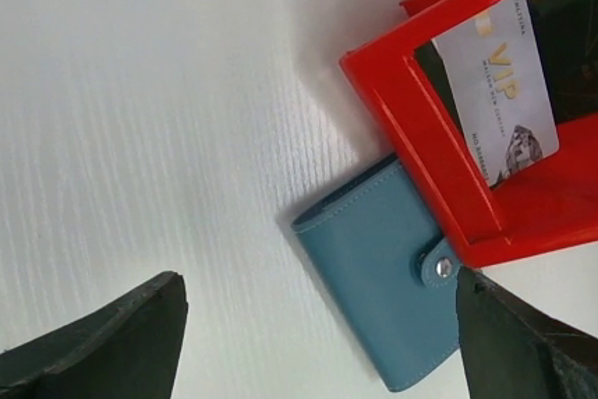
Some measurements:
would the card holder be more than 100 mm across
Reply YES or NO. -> NO
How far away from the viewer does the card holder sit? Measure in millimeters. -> 259
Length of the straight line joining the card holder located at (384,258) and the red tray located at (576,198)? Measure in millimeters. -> 91
